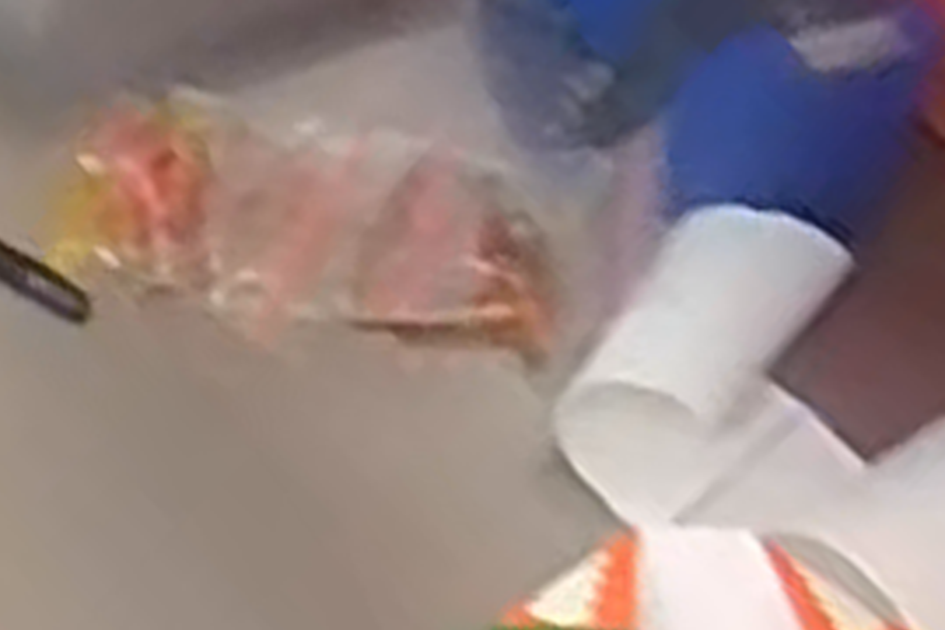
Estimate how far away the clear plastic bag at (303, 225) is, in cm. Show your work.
Edges: (57, 190), (561, 289)
True size ~ 14.2 cm
Size in the image = sqrt((561 - 57)**2 + (289 - 190)**2) = 514 px
Focal length ~ 2220 px
Distance from the camera = focal length * true size / size in the image = 2220 * 14.2 / 514 = 61.3 cm
